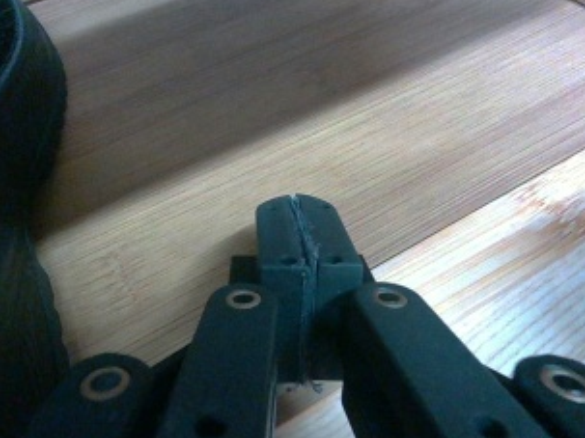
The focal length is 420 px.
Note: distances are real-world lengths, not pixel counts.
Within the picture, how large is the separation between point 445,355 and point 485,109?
0.112 metres

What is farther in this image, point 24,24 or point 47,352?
point 24,24

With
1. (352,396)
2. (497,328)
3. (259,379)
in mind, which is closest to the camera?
(259,379)

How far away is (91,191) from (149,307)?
4.6 cm

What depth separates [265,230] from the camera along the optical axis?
8.7 centimetres

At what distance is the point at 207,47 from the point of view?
166mm

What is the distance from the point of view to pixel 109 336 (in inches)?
4.08

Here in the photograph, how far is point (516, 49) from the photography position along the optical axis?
162 mm

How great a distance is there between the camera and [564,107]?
14.7 cm

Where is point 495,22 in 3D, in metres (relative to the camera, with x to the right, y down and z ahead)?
(0.079, -0.077, 0.172)

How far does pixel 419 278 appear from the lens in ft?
0.361

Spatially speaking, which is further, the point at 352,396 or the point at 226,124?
the point at 226,124

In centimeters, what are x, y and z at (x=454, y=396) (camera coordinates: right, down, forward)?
(1.9, 2.1, 5.2)

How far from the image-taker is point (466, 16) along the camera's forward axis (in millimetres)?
174

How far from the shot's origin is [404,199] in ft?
0.416

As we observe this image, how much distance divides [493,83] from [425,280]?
0.084 meters

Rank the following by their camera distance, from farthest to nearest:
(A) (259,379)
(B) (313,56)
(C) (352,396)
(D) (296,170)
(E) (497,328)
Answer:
(B) (313,56) > (D) (296,170) > (E) (497,328) > (C) (352,396) > (A) (259,379)

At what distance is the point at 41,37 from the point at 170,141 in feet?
0.220

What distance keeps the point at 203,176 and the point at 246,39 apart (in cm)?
7.0

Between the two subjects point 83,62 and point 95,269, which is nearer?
point 95,269

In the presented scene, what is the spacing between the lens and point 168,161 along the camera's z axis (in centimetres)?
13.5

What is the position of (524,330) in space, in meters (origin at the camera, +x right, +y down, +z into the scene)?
(0.057, 0.028, 0.110)

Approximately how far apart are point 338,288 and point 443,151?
7.8 cm
